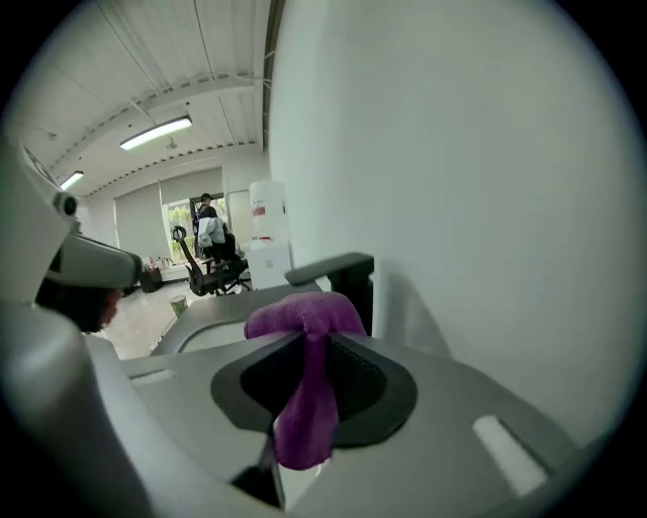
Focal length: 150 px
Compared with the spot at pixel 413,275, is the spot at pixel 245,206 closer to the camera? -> no
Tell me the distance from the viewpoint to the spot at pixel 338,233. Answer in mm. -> 320mm
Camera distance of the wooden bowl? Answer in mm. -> can't see any wooden bowl
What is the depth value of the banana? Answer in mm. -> banana not found
